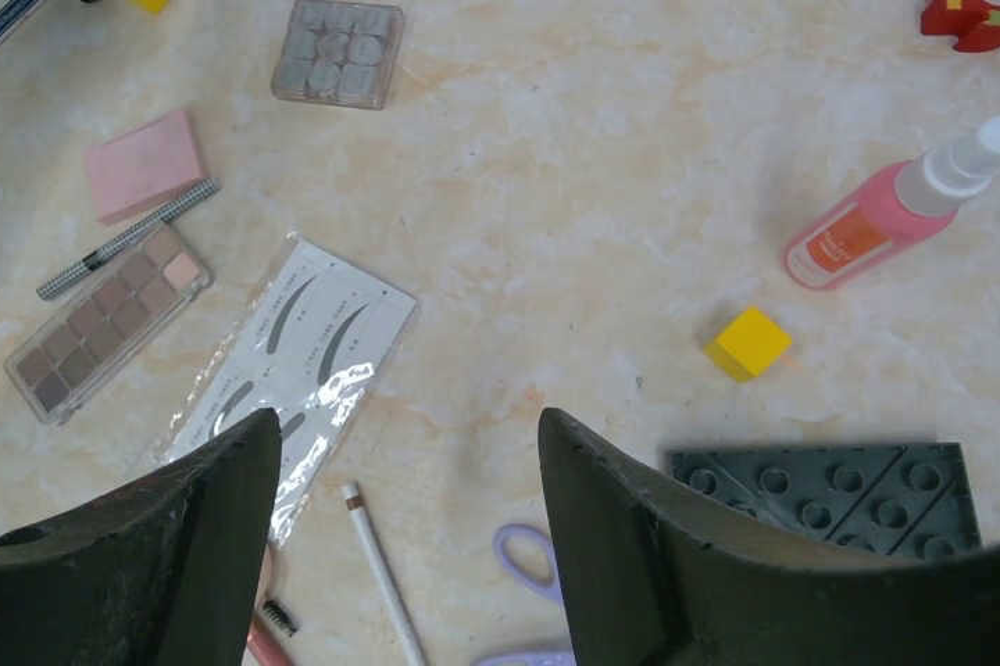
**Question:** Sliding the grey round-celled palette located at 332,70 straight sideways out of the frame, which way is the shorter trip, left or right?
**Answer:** left

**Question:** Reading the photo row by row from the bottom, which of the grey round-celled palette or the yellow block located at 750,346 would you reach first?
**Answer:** the yellow block

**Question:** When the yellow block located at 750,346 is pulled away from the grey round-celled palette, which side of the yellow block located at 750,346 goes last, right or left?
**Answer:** left

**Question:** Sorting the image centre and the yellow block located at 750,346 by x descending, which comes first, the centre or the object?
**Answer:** the object

